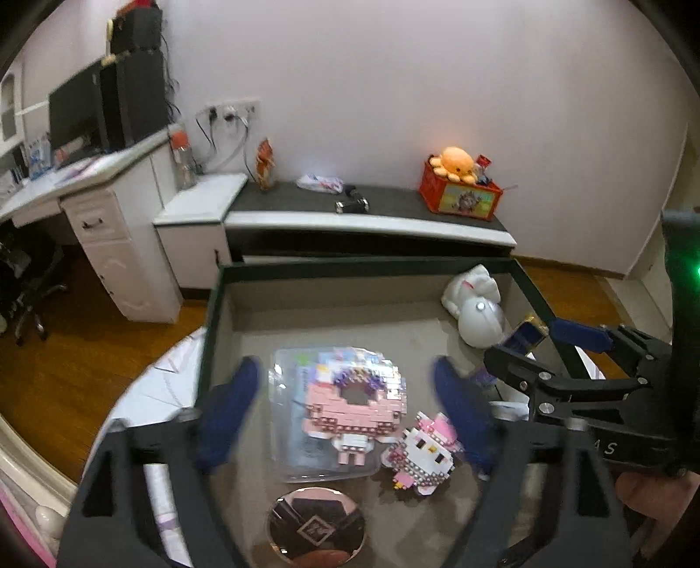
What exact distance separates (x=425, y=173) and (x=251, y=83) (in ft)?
2.78

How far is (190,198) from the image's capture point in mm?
921

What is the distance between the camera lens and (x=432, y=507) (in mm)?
126

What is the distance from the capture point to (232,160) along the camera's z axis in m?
1.03

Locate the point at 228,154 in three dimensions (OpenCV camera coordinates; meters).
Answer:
(-0.507, -0.587, 1.010)

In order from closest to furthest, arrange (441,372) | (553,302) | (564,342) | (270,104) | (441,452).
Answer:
(441,372), (441,452), (564,342), (270,104), (553,302)

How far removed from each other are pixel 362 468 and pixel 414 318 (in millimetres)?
145

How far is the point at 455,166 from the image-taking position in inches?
35.88

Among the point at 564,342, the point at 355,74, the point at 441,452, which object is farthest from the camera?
the point at 355,74

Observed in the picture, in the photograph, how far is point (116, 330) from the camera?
0.92 metres

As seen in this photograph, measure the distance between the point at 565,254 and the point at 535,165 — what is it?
0.87 meters

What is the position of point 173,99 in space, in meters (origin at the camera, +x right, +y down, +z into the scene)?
(-0.732, -0.812, 0.774)

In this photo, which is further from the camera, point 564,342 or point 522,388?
point 564,342

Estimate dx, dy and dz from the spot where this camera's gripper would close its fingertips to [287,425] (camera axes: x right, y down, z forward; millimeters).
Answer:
(-31, 44, 6)

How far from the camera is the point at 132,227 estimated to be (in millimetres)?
684

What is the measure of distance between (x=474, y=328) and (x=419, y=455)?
11.4 centimetres

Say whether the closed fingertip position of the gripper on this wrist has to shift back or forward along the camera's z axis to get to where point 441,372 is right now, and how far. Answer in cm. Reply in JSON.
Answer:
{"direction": "back", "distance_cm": 3.0}

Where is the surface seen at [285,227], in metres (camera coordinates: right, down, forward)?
(-0.198, -0.203, 0.885)

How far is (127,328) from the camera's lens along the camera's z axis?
3.105ft

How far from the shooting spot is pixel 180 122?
85.4cm

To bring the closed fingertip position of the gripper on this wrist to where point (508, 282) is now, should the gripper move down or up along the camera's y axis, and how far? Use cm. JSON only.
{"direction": "up", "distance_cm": 4.0}

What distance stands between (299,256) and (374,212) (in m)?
0.33

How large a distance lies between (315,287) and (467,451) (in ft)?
0.55

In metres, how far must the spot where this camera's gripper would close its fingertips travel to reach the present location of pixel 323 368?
0.01

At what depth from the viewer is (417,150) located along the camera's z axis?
3.473 feet

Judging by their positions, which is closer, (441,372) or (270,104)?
(441,372)

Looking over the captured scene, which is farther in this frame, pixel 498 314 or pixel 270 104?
pixel 270 104
